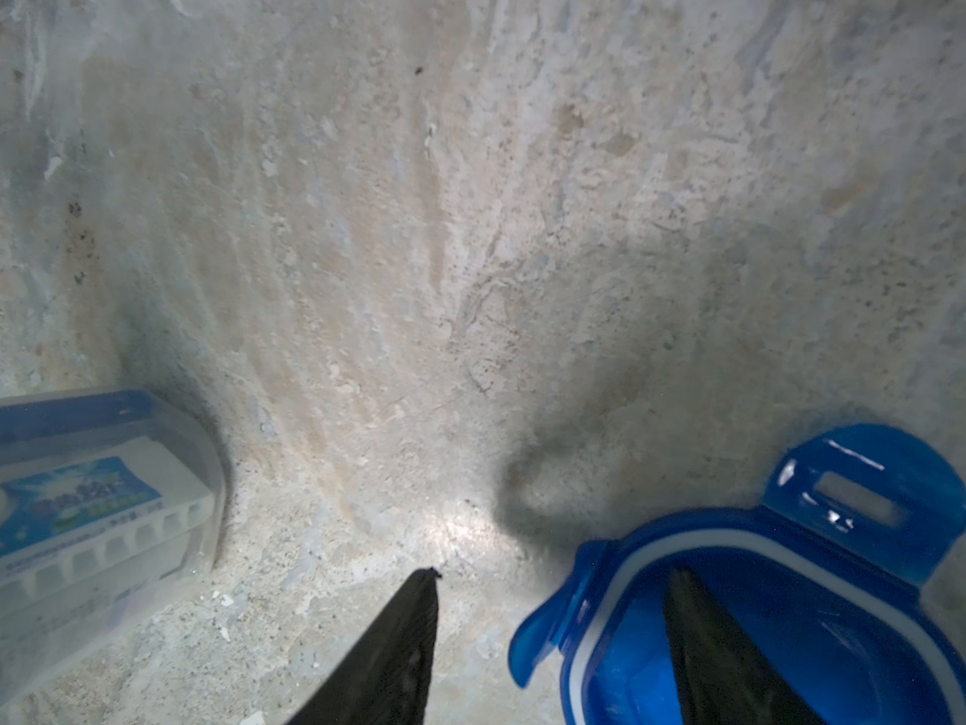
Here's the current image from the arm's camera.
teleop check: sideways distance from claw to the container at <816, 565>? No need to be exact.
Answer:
Probably 6 cm right.
